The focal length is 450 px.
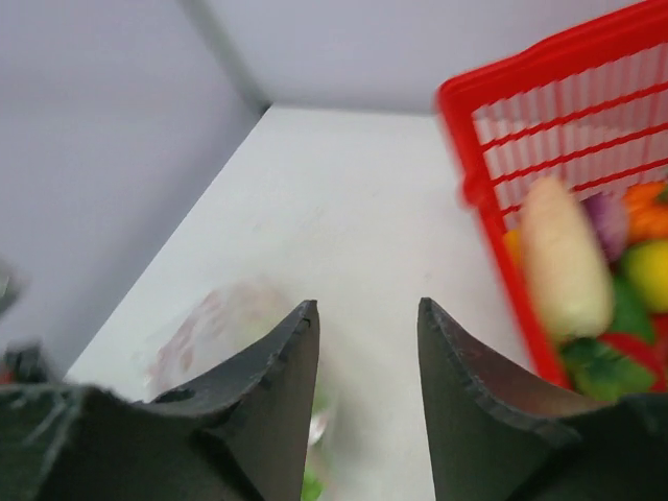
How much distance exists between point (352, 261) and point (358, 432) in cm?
23.0

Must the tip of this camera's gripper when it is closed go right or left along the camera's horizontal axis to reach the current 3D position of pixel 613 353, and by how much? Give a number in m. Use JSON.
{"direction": "right", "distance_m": 0.205}

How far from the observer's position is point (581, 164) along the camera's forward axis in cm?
45.6

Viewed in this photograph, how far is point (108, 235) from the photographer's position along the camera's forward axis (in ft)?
2.567

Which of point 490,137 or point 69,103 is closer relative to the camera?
point 490,137

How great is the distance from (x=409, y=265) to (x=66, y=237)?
1.763 ft

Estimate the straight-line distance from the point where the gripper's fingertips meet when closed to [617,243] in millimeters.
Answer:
381

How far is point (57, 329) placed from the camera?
74.7 centimetres

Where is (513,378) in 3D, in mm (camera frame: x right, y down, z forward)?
(32, 23, 79)

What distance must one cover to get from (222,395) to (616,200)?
46.2cm

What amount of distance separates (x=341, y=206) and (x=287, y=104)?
0.340 metres

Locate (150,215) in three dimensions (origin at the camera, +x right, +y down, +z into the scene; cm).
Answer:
(-33.2, -6.4, 83.6)

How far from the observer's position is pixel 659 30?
354 millimetres

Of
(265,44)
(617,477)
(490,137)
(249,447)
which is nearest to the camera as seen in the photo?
(617,477)

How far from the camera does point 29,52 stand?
648 millimetres

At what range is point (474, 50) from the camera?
65.3 centimetres

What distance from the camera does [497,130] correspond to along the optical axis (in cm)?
43.1

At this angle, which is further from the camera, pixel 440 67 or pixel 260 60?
pixel 260 60

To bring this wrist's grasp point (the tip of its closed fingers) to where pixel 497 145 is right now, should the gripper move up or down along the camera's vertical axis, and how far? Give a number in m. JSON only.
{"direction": "up", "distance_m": 0.120}

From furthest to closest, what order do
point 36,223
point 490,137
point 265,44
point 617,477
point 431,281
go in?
point 265,44 > point 36,223 > point 431,281 > point 490,137 > point 617,477

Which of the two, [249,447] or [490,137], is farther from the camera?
[490,137]

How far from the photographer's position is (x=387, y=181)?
687mm

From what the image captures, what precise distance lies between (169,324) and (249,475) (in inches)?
26.82

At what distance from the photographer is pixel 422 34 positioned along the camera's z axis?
675 millimetres

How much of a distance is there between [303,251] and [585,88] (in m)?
0.422

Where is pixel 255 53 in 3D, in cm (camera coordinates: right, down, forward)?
(-15.3, -38.1, 87.9)

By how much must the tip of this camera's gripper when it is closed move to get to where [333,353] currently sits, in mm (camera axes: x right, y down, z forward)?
(-11, 109, 408)
